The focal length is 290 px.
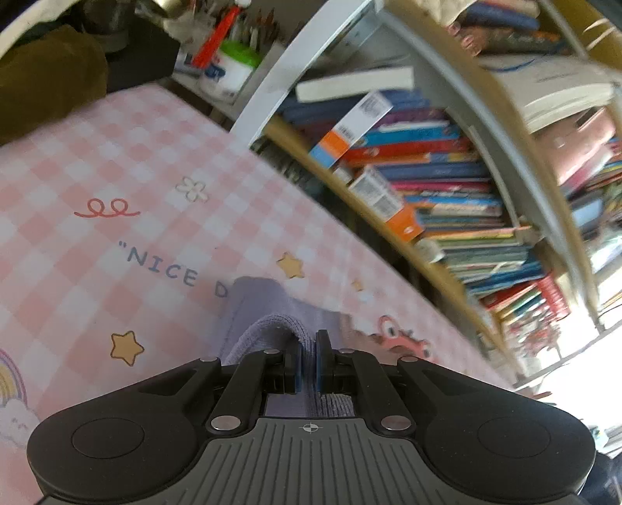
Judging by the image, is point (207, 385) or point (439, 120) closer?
point (207, 385)

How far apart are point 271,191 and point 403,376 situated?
13.35 inches

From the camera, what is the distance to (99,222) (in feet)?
0.651

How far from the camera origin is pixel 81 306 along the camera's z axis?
0.158 m

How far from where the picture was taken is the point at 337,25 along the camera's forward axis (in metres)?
0.274

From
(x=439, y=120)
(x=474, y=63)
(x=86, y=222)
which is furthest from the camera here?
(x=439, y=120)

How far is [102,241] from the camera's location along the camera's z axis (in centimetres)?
19.3

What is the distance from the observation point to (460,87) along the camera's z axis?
38.3cm

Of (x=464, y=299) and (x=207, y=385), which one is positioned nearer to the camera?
(x=207, y=385)

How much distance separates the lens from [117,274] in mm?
190

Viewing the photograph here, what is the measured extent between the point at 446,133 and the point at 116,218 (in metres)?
0.480

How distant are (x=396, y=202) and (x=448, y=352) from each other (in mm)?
277

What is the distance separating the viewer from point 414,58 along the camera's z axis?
1.575ft

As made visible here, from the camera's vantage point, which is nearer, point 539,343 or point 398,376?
point 398,376

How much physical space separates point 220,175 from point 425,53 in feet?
1.299

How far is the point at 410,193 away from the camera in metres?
0.489

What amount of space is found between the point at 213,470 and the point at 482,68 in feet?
1.547

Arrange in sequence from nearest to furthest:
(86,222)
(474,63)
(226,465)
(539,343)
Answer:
1. (226,465)
2. (86,222)
3. (474,63)
4. (539,343)

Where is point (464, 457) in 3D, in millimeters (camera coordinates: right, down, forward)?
(32, 39, 45)

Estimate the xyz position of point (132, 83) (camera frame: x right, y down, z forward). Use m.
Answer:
(-0.268, -0.276, 0.306)

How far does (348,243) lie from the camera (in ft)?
1.436

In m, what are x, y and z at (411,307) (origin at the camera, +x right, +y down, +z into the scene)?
(0.164, 0.064, 0.459)

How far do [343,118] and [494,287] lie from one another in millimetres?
489
